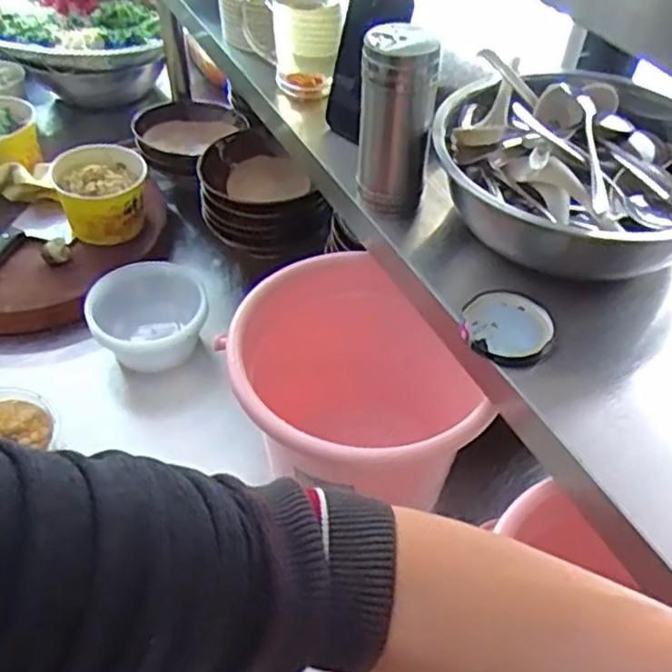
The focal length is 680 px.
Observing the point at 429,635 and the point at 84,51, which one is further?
the point at 84,51

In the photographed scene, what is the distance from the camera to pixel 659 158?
0.657 m

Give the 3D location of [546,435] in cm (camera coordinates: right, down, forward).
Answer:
(18.8, 8.9, 61.1)

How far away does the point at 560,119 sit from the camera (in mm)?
646

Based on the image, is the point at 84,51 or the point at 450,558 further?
the point at 84,51

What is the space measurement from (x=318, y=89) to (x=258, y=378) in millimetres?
331

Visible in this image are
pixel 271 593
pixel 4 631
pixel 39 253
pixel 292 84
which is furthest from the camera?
pixel 39 253

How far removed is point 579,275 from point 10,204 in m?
0.820

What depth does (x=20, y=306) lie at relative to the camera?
877mm

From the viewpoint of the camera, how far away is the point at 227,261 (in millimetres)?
1038

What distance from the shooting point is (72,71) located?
43.65 inches

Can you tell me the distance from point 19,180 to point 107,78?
0.885ft

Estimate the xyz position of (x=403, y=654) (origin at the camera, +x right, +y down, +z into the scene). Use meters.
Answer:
(0.026, 0.123, 0.265)

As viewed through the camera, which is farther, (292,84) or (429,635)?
(292,84)

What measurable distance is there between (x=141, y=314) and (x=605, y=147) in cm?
62.5

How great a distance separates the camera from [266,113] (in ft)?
3.546

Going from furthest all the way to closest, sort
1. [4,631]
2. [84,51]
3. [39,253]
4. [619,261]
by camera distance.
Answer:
[84,51], [39,253], [619,261], [4,631]

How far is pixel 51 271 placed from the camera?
92.4 centimetres

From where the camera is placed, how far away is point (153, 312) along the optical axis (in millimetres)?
953

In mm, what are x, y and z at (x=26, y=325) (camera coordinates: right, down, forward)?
(-405, -14, 895)

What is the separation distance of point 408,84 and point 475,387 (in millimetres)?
314

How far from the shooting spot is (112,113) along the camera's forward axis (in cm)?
124.1

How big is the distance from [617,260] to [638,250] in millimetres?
18
